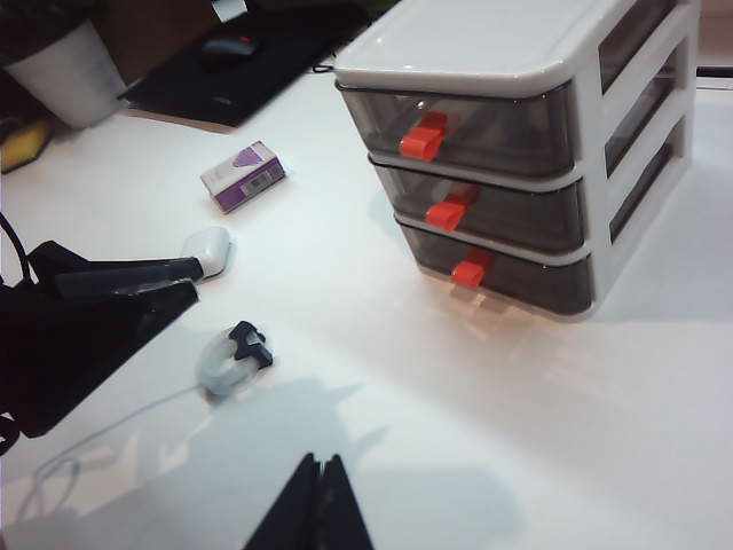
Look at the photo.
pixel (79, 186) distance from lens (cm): 73
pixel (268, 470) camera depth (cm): 31
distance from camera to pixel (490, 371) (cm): 30
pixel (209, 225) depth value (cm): 53
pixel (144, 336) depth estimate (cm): 23
